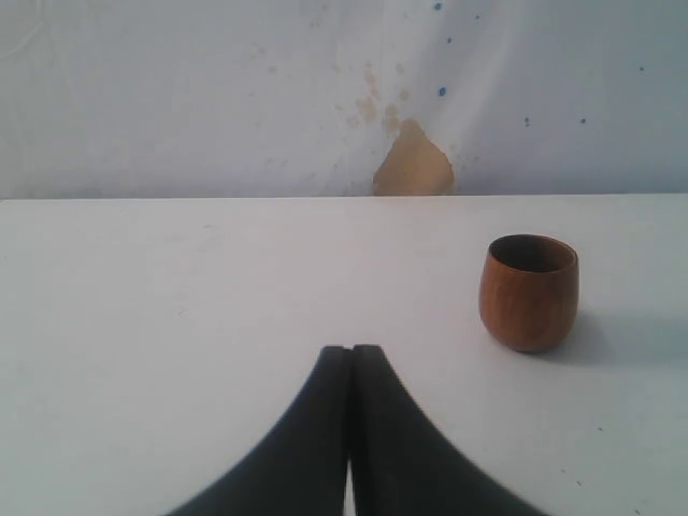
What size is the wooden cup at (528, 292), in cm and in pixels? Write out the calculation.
Physical span ≈ 9.2 cm
Opposite edges: (523, 351), (534, 236)
Span in pixels = √((534 − 523)² + (351 − 236)²) = 116 px
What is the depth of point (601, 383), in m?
0.386
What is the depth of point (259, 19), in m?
0.605
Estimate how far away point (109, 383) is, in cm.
41.2
